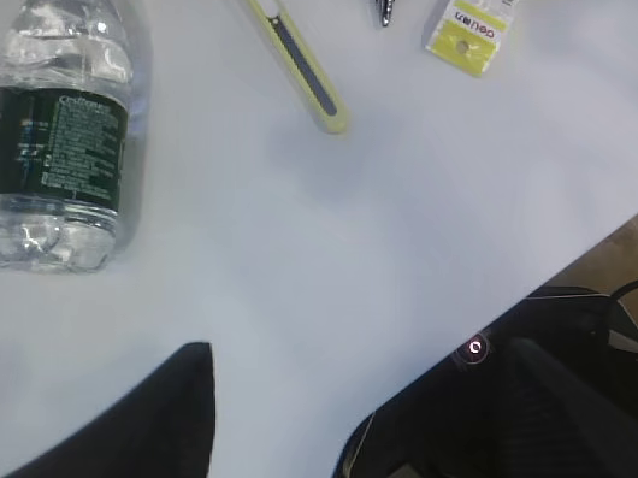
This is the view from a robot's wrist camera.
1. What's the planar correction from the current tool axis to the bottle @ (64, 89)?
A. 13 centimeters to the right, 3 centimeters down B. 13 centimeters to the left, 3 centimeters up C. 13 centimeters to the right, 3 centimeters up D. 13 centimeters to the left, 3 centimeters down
B
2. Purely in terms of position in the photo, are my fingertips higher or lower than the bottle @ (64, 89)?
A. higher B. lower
B
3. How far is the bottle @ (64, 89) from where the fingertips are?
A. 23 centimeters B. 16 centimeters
A
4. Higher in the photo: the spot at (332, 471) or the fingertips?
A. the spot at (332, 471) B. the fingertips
B
